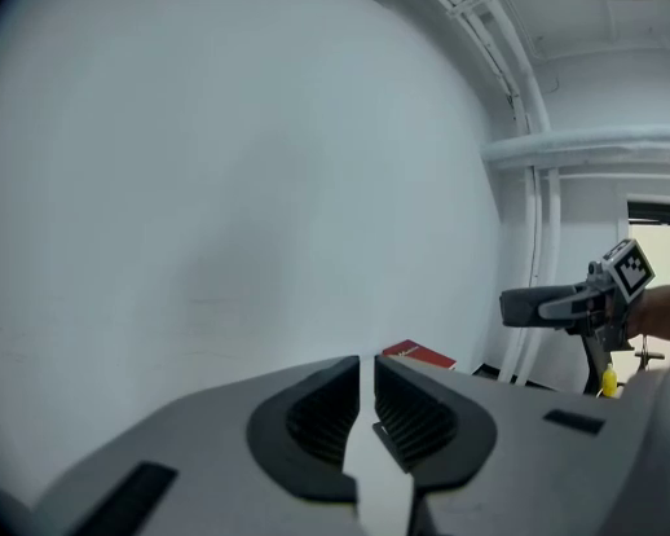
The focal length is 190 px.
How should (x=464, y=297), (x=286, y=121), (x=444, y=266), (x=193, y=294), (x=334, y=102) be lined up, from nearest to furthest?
(x=193, y=294) < (x=286, y=121) < (x=334, y=102) < (x=444, y=266) < (x=464, y=297)

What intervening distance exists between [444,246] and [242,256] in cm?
92.3

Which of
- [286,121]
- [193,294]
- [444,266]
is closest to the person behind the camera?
[193,294]

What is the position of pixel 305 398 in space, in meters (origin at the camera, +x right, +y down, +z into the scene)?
(-0.014, 0.055, 0.076)

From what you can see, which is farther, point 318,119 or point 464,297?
point 464,297

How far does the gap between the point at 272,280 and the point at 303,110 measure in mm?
529

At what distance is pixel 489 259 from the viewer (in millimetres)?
1283

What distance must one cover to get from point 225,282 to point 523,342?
6.498 ft

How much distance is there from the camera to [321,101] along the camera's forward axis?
53.3cm

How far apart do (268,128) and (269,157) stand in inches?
3.49

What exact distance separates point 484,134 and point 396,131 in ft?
3.82

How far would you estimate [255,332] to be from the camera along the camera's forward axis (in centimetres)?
54.3

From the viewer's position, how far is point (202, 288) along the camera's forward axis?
0.47 meters

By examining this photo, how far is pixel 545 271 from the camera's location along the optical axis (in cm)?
98.1

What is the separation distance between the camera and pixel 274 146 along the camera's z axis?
1.640 ft

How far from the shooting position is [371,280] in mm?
716

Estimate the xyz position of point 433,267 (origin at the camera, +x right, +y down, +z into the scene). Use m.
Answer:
(0.493, -0.002, 0.895)

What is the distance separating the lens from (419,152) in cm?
76.7

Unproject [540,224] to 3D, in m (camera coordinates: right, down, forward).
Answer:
(1.525, -0.327, 0.972)

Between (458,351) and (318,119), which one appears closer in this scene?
(318,119)

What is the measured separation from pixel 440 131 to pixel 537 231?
3.553 feet

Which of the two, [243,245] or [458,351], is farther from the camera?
[458,351]

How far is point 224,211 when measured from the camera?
46.9 cm
